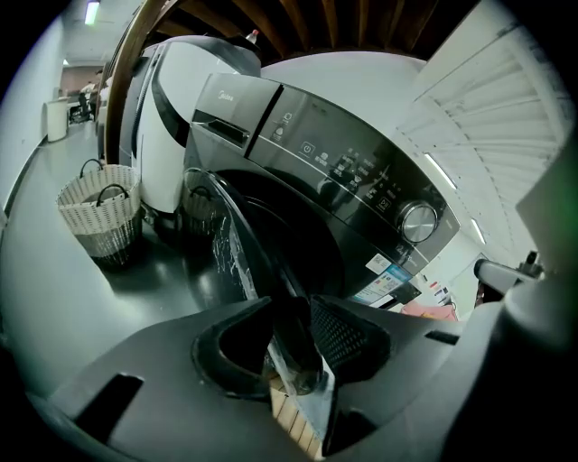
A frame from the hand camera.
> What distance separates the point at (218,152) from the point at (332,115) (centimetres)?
Best guess: 20.9 centimeters.
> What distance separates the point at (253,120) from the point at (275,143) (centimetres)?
Best guess: 5.6 centimeters.
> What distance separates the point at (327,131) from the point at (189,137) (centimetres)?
Best guess: 31.5 centimeters.
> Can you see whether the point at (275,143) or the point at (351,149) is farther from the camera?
The point at (275,143) is more distant.
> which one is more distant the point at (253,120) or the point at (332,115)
The point at (253,120), by depth.
